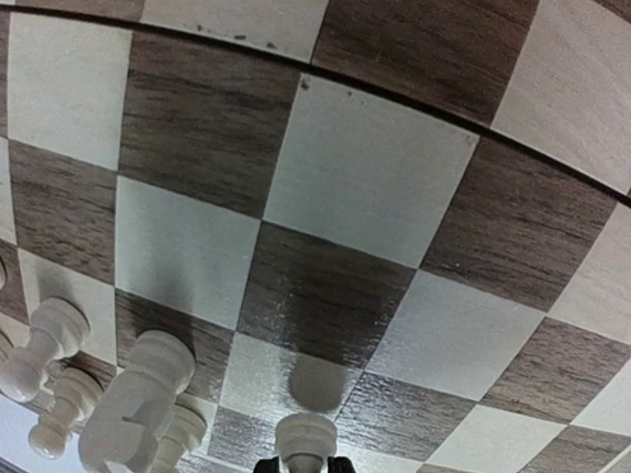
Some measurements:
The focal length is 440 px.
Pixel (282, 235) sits eight centimetres from the camera.
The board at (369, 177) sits seven centimetres from the camera.
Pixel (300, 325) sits nine centimetres from the camera.
